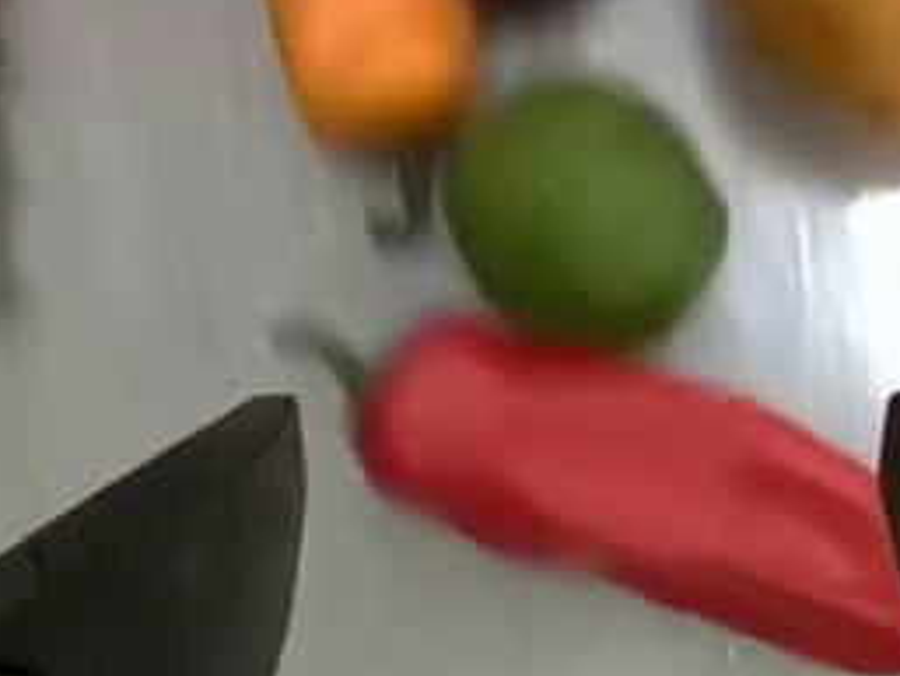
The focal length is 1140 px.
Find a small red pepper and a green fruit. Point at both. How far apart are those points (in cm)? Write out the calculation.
Small red pepper: at (621, 474), depth ≈ 19.9 cm
Green fruit: at (583, 194), depth ≈ 19.9 cm
Difference across the image ≈ 5.0 cm
Depth difference = 19.9 - 19.9 = 0.0 cm
Straight-line distance = √(difference across the image² + depth difference²) = √(5.0² + 0.0²) = 5.0 cm
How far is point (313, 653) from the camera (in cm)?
23.8
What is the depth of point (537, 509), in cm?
20.3
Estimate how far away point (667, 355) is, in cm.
23.1
